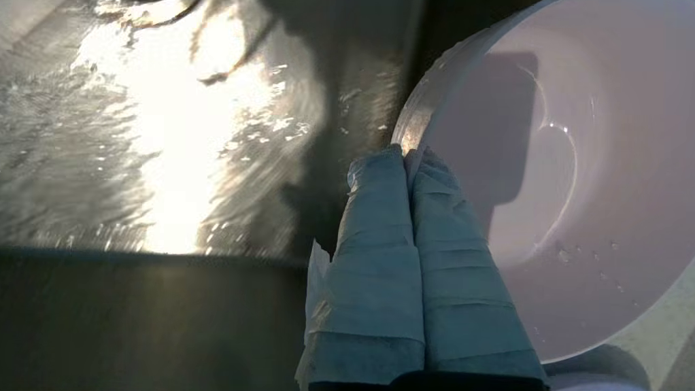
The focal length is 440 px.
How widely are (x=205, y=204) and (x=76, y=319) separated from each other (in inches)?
5.50

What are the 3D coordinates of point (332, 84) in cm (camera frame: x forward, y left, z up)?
(41.2, 1.5, 10.5)

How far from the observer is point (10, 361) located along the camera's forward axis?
311mm

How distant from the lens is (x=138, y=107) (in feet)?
1.263

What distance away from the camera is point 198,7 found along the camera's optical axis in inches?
14.41

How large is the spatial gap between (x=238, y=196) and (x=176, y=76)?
12.3 centimetres

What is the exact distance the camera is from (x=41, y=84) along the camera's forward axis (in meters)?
0.363

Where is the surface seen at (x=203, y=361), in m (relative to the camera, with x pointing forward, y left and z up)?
(0.341, 0.111, -0.127)

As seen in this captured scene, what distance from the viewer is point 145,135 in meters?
0.395

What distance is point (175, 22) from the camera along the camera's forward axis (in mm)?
367

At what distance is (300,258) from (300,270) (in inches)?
0.52

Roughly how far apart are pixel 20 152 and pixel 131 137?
90mm

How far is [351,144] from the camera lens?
0.436 metres

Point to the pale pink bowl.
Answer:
(604,166)

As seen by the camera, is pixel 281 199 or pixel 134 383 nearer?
pixel 134 383

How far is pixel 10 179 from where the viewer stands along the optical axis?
38.4 centimetres
